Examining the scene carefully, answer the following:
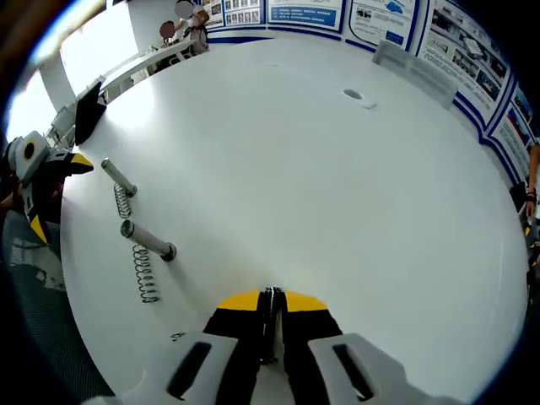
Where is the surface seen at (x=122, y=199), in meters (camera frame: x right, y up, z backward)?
(-0.171, 0.011, -0.150)

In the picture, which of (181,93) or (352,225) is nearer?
(352,225)

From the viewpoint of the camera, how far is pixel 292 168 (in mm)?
175

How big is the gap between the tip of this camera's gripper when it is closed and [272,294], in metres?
0.016

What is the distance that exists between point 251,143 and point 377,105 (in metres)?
0.273

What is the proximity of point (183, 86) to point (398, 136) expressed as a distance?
1.455 ft

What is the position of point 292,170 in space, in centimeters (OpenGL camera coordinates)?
(1.9, 3.8, -17.4)

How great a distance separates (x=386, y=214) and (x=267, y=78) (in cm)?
33.2

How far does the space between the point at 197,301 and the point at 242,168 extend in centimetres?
13.0

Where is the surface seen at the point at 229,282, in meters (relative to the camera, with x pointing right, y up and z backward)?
(-0.033, -0.055, -0.125)

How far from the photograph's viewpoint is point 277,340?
0.338 ft

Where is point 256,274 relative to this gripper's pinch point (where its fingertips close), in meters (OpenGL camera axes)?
(-0.016, 0.012, -0.003)

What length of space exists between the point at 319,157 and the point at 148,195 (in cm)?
19.3

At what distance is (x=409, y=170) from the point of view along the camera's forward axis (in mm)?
182

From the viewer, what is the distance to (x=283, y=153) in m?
0.185

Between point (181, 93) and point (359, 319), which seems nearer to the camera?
point (359, 319)

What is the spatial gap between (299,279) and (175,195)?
141 mm

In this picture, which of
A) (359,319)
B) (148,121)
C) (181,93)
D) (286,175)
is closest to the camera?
(359,319)

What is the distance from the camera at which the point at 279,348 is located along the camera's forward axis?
0.100m

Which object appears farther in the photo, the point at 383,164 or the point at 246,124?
the point at 246,124

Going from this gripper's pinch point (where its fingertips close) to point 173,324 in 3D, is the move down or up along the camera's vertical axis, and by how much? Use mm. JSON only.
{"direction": "down", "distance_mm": 31}

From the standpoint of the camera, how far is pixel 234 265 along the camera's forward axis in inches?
5.16

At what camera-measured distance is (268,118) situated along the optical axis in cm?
21.7

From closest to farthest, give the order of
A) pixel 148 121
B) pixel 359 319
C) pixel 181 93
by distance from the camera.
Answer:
pixel 359 319 → pixel 148 121 → pixel 181 93

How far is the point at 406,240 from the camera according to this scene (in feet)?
0.457

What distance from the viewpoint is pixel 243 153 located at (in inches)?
7.28

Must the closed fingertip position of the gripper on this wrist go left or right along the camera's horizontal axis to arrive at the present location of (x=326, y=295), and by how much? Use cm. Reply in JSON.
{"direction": "right", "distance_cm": 3.6}
